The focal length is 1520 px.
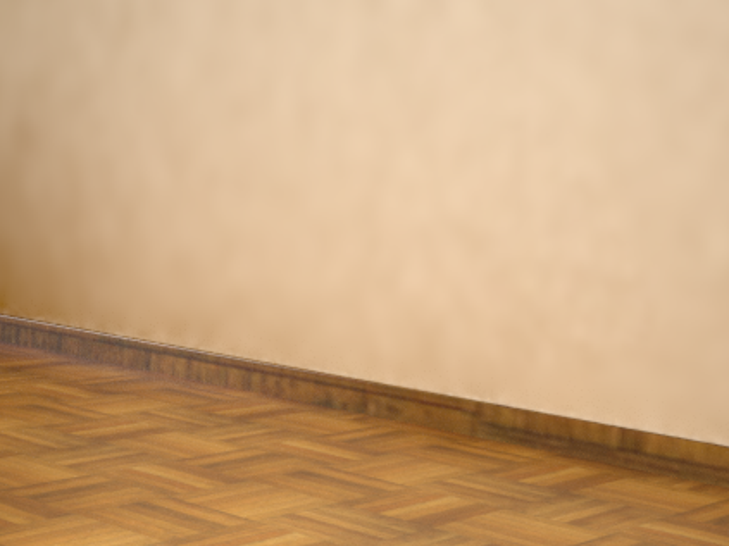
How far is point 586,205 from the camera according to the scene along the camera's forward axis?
4.01 metres

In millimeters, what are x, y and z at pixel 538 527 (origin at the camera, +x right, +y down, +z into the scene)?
(358, 526, 3294)

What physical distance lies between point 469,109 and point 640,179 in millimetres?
557

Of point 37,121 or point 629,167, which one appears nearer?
point 629,167

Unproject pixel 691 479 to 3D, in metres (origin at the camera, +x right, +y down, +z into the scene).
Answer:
(0.79, 0.49, 3.86)

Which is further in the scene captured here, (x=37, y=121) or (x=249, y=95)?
(x=37, y=121)

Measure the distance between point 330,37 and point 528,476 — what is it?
1.49 meters

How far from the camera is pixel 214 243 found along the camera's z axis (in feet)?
16.0

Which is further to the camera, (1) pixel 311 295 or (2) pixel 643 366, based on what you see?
(1) pixel 311 295

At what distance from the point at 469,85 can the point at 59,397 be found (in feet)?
4.97

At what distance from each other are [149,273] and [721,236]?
80.8 inches

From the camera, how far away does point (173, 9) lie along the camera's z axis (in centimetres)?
497

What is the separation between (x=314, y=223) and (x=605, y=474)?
123cm

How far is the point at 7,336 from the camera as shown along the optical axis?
558 centimetres

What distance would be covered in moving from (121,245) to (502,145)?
1.59 m

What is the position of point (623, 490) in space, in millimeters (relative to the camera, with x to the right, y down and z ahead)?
(599, 501, 3703)

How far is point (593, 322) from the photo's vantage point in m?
4.01

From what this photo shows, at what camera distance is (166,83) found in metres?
5.00

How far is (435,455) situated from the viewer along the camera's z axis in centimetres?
397

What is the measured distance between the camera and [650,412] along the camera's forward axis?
392cm

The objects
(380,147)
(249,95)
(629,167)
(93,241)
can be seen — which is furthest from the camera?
(93,241)

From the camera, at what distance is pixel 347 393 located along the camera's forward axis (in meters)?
4.55

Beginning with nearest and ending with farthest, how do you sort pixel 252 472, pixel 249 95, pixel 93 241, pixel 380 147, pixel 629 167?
pixel 252 472 → pixel 629 167 → pixel 380 147 → pixel 249 95 → pixel 93 241
